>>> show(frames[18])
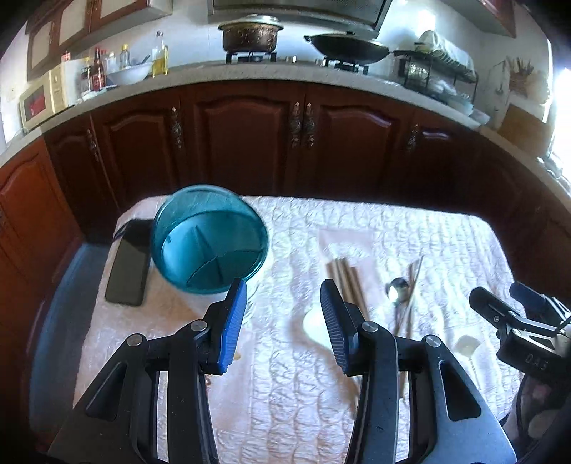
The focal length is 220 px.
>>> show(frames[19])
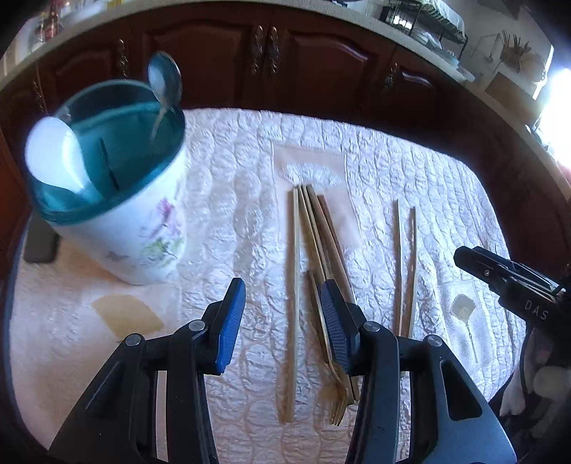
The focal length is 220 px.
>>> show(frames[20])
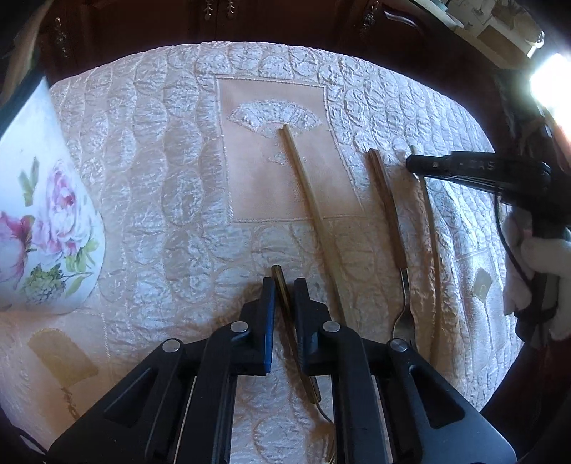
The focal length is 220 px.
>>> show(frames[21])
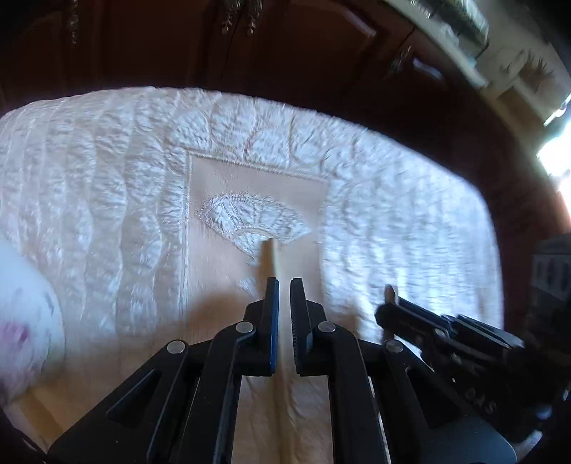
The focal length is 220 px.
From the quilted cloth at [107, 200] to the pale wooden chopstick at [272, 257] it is 12.3 cm.
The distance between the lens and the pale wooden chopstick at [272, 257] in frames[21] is 14.8 cm.
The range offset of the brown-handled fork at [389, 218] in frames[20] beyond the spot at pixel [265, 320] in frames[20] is 8.0 cm.
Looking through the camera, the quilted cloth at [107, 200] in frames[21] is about 11.2 cm away.
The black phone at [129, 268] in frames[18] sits 28.8 cm from the camera.
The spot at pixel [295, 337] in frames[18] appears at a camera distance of 25.4 cm.
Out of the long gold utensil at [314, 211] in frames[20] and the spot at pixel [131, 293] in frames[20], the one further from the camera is the long gold utensil at [314, 211] in frames[20].
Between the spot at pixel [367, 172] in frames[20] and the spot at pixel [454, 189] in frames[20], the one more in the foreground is the spot at pixel [367, 172] in frames[20].
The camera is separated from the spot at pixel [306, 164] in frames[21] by 15.4 cm.
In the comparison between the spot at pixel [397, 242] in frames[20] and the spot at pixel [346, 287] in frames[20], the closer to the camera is the spot at pixel [346, 287] in frames[20].
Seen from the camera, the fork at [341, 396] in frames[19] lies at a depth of 14.2 cm.
